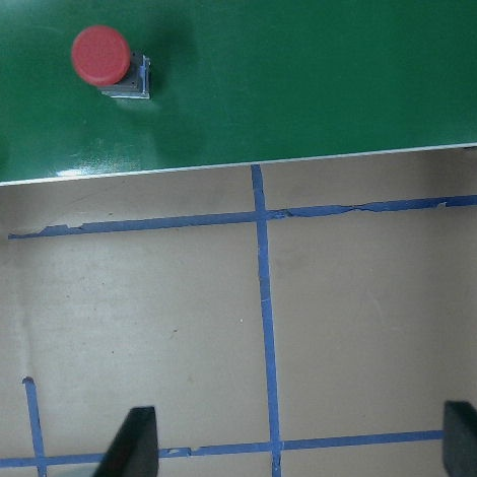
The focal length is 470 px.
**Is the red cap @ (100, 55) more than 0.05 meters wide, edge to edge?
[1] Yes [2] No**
2

